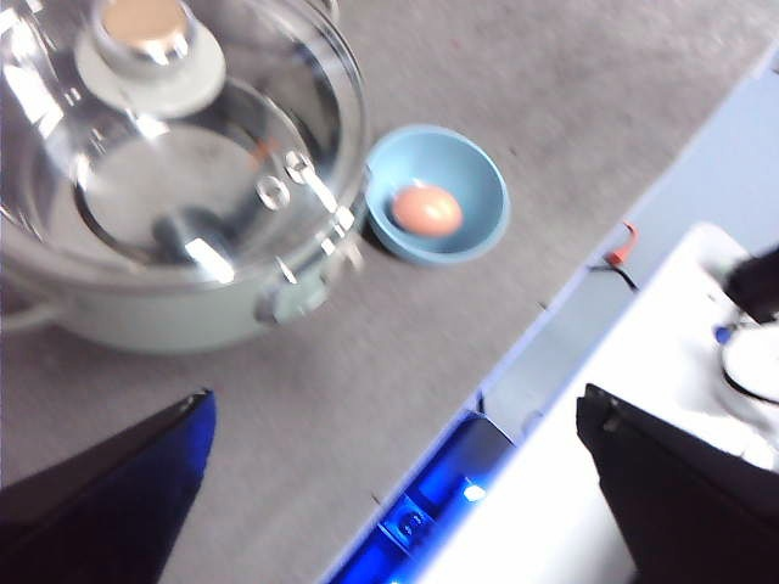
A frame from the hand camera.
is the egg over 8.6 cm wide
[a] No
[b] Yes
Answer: a
